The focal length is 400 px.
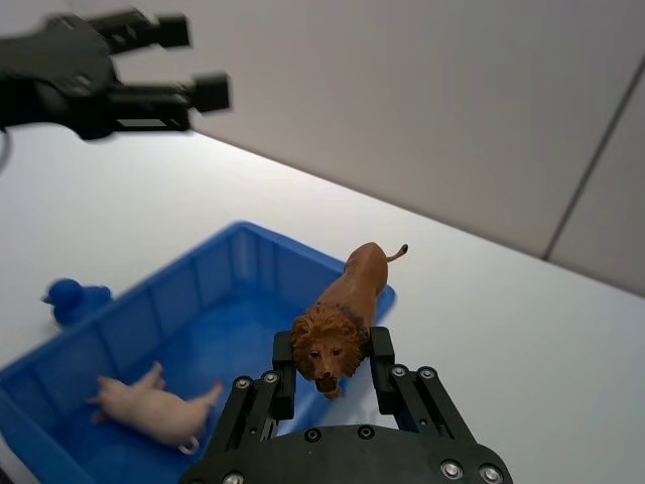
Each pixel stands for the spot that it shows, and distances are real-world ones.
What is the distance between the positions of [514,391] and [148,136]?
0.695 m

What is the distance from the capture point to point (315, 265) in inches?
14.39

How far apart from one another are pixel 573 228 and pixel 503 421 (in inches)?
10.55

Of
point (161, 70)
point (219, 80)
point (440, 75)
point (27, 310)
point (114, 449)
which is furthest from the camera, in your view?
point (161, 70)

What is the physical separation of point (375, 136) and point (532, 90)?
0.679ft

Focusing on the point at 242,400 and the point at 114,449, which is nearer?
the point at 242,400

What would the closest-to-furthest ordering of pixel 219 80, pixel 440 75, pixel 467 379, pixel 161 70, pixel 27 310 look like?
pixel 219 80 → pixel 467 379 → pixel 27 310 → pixel 440 75 → pixel 161 70

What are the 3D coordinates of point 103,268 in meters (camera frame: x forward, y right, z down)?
(0.447, -0.246, 0.030)

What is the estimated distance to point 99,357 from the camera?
302mm

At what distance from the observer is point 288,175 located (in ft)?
2.095

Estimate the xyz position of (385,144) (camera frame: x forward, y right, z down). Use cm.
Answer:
(56.4, 9.2, -13.9)

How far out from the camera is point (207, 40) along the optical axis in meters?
0.652

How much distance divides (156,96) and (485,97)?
392mm

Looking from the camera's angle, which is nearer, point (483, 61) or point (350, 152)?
point (483, 61)

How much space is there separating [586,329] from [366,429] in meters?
0.401

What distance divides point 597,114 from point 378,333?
39.2cm

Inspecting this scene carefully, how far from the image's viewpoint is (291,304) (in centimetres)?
40.9

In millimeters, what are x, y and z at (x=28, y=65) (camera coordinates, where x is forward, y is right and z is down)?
(183, -136, -83)

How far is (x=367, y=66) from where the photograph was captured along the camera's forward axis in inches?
20.60

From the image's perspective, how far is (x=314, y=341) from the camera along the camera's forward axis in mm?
163

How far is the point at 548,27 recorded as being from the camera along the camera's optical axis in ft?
1.295

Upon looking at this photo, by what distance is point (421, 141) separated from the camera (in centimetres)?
53.1
